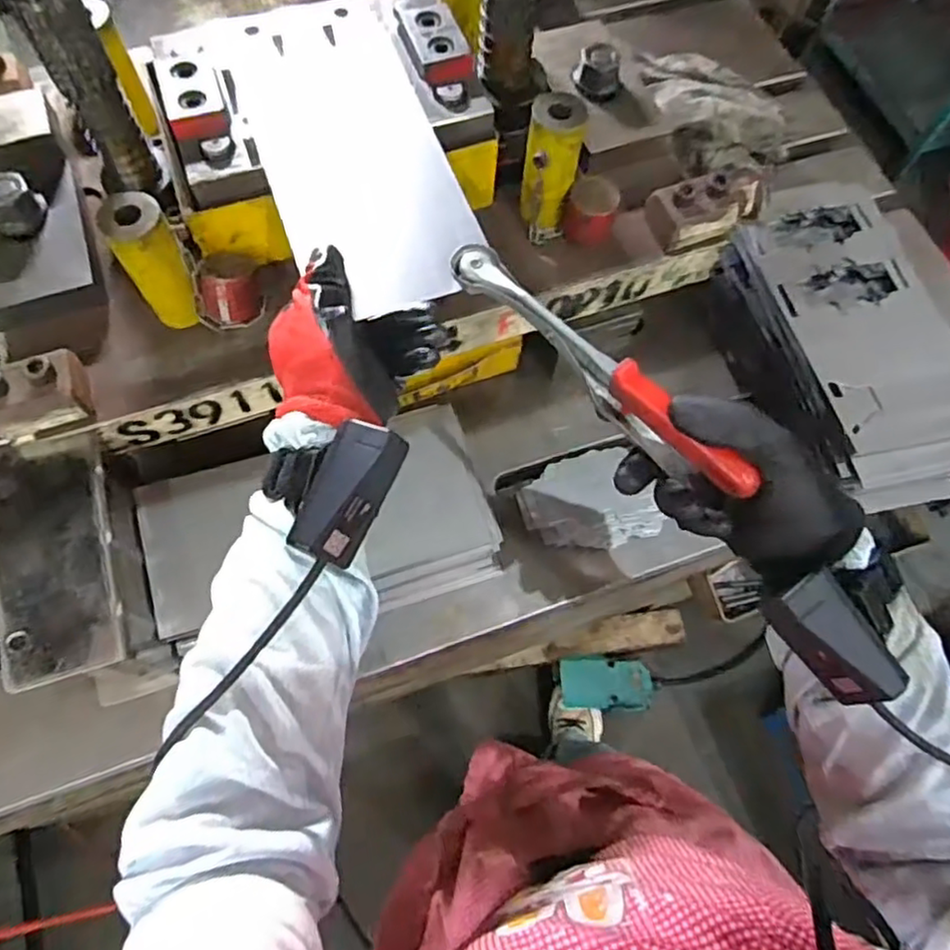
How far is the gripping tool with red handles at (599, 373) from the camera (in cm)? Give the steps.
Edge pixels: (460, 250), (743, 499)
Physical size ≈ 21.3 cm
Apparent size = √((743 − 460)² + (499 − 250)²) = 377 px
Focal length ≈ 660 px
Depth = focal length × physical size ÷ apparent size = 660 × 21.3 ÷ 377 = 37.3 cm
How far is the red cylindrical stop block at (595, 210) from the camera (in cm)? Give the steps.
Edge pixels: (589, 174), (589, 245)
Physical size ≈ 5.7 cm
Apparent size = 245 − 174 = 71 px
Depth = focal length × physical size ÷ apparent size = 660 × 5.7 ÷ 71 = 53.0 cm
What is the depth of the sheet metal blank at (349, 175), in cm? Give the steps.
Edge pixels: (316, 47), (407, 310)
Physical size ≈ 19.4 cm
Apparent size = √((407 − 316)² + (310 − 47)²) = 278 px
Depth = focal length × physical size ÷ apparent size = 660 × 19.4 ÷ 278 = 46.1 cm
